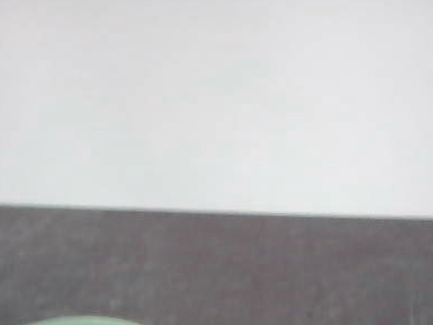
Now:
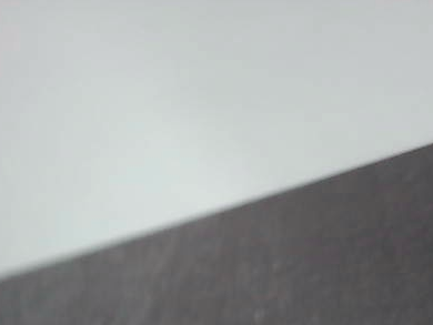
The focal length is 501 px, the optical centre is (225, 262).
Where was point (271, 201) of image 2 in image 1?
[161, 217]
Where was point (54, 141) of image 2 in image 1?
out of view
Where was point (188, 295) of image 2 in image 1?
[44, 269]
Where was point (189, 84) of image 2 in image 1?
[119, 76]
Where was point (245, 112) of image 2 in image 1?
[164, 124]
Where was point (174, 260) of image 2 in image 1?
[42, 236]
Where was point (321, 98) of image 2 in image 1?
[237, 138]
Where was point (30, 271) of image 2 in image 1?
out of view
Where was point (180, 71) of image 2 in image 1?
[115, 60]
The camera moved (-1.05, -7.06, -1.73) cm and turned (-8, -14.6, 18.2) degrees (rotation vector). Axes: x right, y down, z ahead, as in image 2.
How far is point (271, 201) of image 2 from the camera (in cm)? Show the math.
Match in image 1: (161, 217)
Lens distortion: small
With the camera's turn undone = (161, 217) rotated by (8, 14.6, -18.2) degrees = (265, 149)
Shift in y = 149 - 201 = -52 px
Pixels from centre = 149 - 262 = -113 px
Depth = (focal length × move down - pixels from centre × move ahead) / shift = (501 × (-7.06) - (-113) × (-1.73)) / (-52) = (-3537.06 - 195.49) / (-52) = -3732.55 / (-52) = 71.8 cm
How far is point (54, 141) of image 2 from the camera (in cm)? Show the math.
Match in image 1: out of view, so can't triangulate
Depth by eye ≈ 73.2 cm
